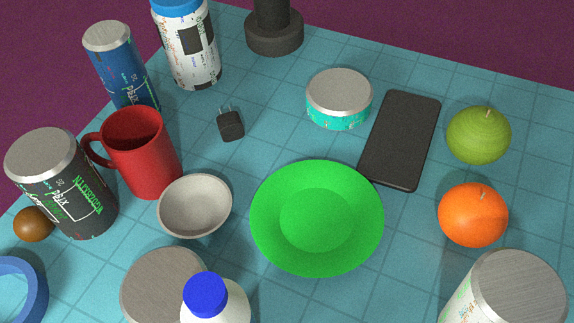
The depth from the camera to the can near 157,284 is seventeen inches.
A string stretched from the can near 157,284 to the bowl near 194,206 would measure four inches.
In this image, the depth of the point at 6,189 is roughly fifty-four inches.
